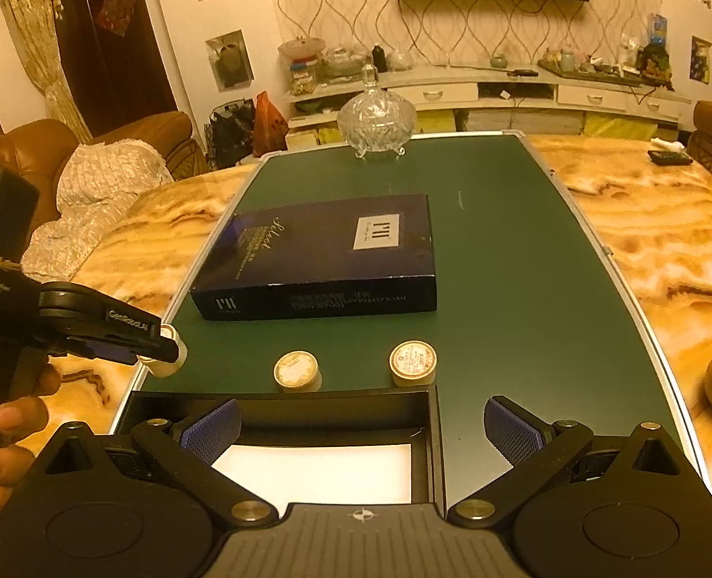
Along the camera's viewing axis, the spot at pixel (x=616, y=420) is 25.5 cm out.
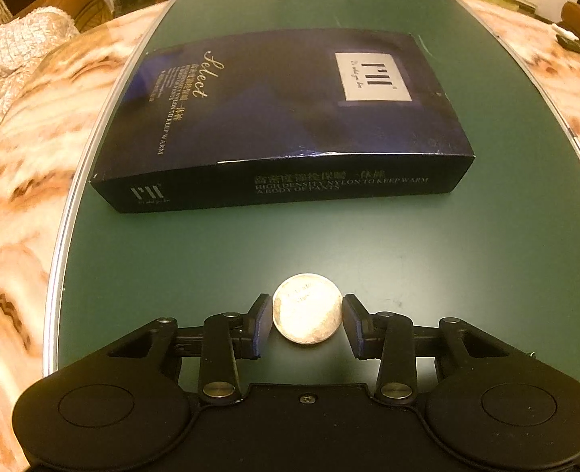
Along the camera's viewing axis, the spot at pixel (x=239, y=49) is 22.1 cm out.
